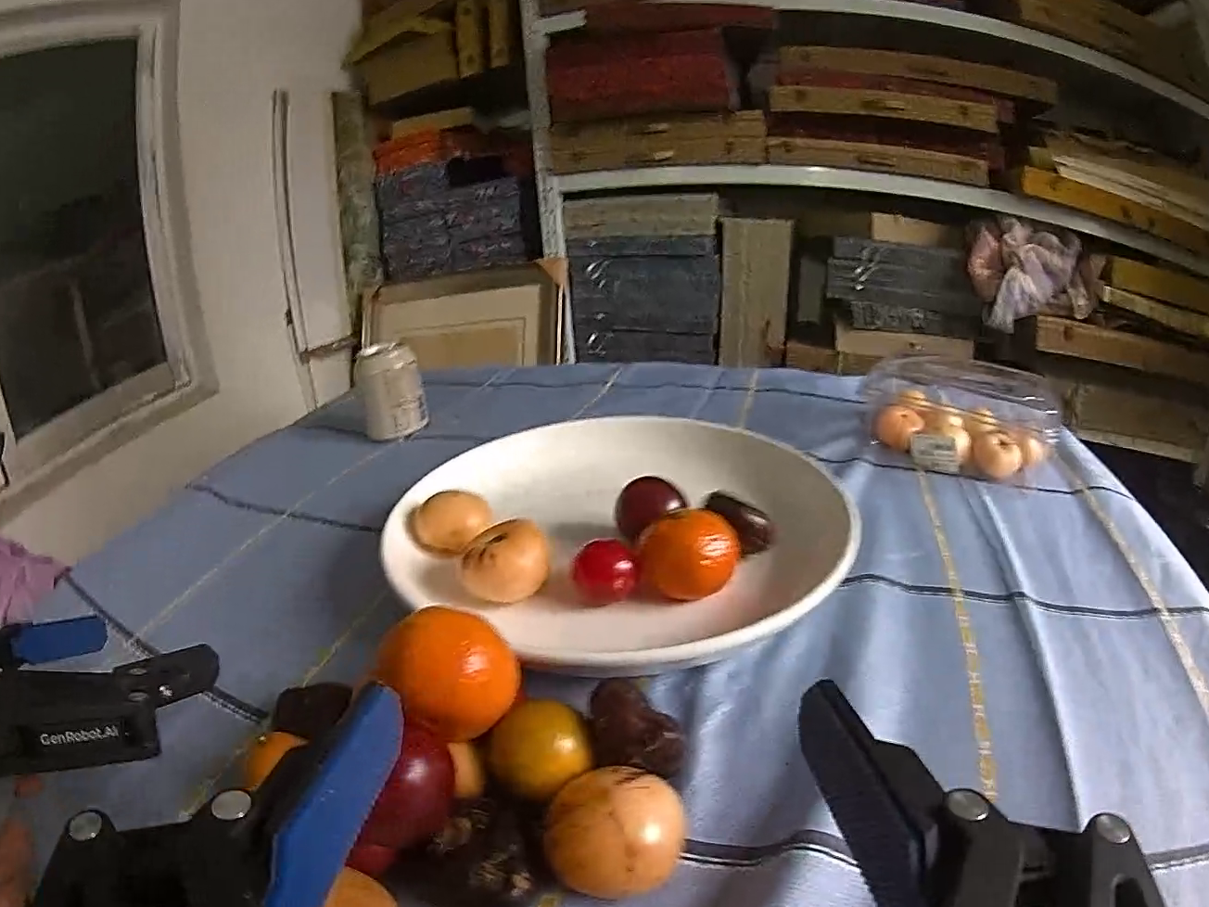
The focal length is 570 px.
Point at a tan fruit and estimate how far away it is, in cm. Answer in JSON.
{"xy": [615, 830], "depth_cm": 14.8}
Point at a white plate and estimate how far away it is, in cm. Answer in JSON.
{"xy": [803, 595], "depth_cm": 23.8}
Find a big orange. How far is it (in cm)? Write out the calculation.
Position in the image: (448, 672)
Opposite edges: (403, 621), (496, 721)
Span in pixels = √((496 - 403)² + (721 - 621)²) = 137 px
Real span ≈ 4.4 cm
Distance from the camera = focal length × real span / span in pixels = 570 × 4.4 / 137 = 18.3 cm
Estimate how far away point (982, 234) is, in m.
0.967
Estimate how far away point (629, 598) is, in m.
0.278
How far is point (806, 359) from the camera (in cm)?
127.2
